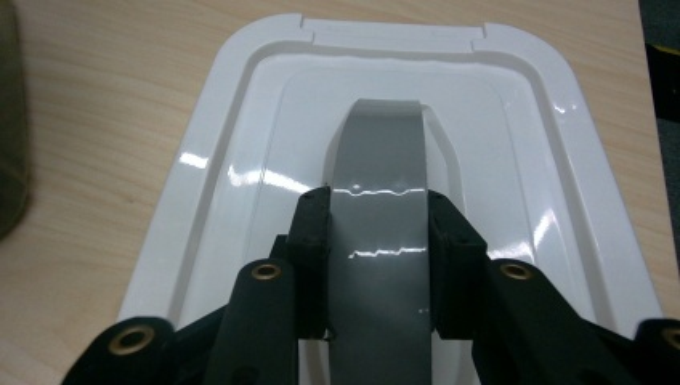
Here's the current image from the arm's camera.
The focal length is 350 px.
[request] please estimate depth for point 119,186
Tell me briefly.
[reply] 0.165 meters from the camera.
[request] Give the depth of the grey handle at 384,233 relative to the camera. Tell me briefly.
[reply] Around 0.081 meters.
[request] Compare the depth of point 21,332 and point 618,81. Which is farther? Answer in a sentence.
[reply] That's point 618,81.
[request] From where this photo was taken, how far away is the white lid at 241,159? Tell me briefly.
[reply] About 0.153 meters.
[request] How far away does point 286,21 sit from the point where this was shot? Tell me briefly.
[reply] Depth: 0.190 meters.
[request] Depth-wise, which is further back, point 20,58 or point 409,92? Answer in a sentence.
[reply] It would be point 20,58.
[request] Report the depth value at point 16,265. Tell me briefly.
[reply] 0.146 meters or so.
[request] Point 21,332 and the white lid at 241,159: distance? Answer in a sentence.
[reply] It's about 0.107 meters.
